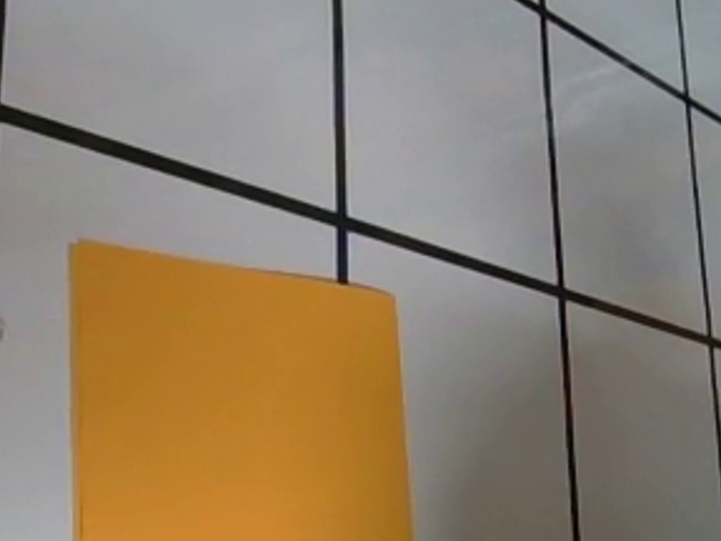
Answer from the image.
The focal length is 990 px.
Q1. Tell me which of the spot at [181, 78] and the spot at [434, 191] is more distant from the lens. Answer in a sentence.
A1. The spot at [434, 191] is further away.

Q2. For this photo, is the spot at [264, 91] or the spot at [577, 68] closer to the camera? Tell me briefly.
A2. Closer: the spot at [264, 91]

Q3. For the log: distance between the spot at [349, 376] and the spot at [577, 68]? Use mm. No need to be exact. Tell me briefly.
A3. roughly 173 mm

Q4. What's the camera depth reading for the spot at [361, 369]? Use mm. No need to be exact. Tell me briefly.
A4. 256 mm or so.

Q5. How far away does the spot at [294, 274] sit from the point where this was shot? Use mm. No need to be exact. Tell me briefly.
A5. Close to 245 mm.

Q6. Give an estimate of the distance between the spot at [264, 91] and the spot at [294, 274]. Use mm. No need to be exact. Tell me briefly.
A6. Around 47 mm.

